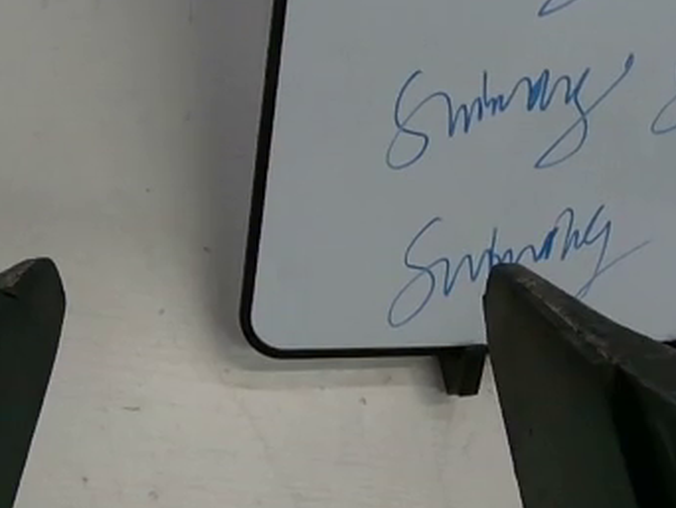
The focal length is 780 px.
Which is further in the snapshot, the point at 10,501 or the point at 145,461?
the point at 145,461

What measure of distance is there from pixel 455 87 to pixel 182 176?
0.164 meters

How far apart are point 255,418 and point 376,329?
0.265ft

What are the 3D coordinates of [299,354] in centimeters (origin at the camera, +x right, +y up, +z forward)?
(-2.0, -5.2, 40.8)

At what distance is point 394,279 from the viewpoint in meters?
0.410

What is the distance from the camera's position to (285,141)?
0.363 m

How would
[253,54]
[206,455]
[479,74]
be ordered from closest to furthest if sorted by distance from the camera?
1. [479,74]
2. [206,455]
3. [253,54]

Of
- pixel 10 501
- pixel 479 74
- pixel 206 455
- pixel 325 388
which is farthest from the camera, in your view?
pixel 325 388

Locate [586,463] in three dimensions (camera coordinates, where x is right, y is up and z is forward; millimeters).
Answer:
(31, -26, 101)

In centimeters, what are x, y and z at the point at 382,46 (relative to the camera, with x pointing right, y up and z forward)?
(2.1, 9.8, 36.2)

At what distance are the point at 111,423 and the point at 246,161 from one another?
0.545 feet

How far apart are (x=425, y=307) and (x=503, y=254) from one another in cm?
5.1

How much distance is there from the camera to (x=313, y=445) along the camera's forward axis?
42.9 centimetres

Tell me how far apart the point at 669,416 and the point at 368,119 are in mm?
306

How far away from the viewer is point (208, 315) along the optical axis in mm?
427

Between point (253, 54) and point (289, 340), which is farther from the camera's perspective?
point (253, 54)

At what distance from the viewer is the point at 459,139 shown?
15.46 inches

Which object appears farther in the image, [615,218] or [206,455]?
[615,218]

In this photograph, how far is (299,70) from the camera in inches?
13.89

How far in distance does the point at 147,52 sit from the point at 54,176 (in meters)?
0.097

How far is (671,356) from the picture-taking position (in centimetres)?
9.9

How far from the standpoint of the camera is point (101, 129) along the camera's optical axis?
17.05 inches

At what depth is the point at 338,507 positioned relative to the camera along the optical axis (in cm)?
42.6
